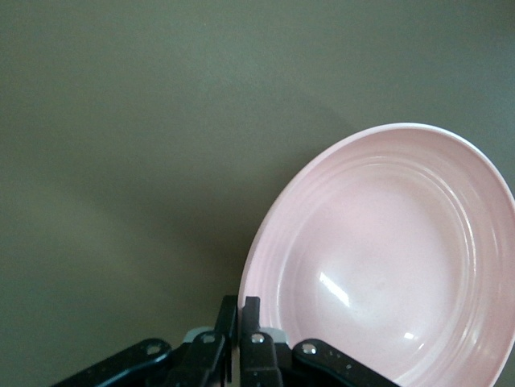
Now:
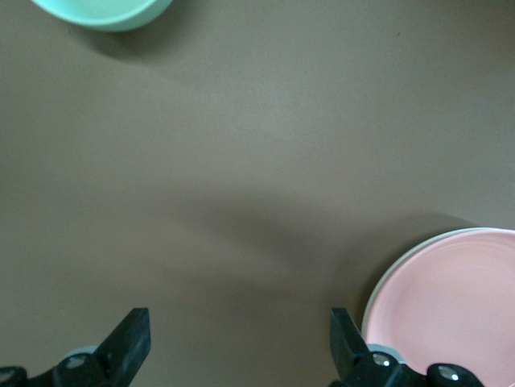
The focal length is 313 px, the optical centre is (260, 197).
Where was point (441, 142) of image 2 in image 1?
[446, 85]
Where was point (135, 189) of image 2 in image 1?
[91, 29]
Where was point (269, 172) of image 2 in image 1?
[258, 60]
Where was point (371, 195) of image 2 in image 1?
[360, 121]
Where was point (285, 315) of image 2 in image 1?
[229, 230]
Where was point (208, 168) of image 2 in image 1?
[188, 32]
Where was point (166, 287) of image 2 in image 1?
[99, 161]
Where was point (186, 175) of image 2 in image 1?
[160, 31]
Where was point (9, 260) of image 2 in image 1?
out of view
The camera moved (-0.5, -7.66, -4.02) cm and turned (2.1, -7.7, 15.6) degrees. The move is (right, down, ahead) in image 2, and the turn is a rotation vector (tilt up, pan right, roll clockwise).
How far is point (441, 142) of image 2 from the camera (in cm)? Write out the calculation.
Same point in image 1: (446, 85)
Lens distortion: small
Without the rotation = (446, 85) rotated by (-2.1, 7.7, -15.6) degrees = (464, 34)
Disparity in y = 34 − 142 = -108 px
Pixels from centre = 34 − 197 = -163 px
Depth = (focal length × move down − pixels from centre × move ahead) / disparity = (313 × (-7.66) − (-163) × (-4.02)) / (-108) = (-2397.58 − 655.26) / (-108) = -3052.84 / (-108) = 28.3 cm
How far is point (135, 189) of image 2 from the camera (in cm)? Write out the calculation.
Same point in image 1: (91, 29)
Lens distortion: small
Without the rotation = (91, 29) rotated by (-2.1, 7.7, -15.6) degrees = (110, 96)
Disparity in y = 96 − 189 = -93 px
Pixels from centre = 96 − 197 = -101 px
Depth = (focal length × move down − pixels from centre × move ahead) / disparity = (313 × (-7.66) − (-101) × (-4.02)) / (-93) = (-2397.58 − 406.02) / (-93) = -2803.6 / (-93) = 30.1 cm
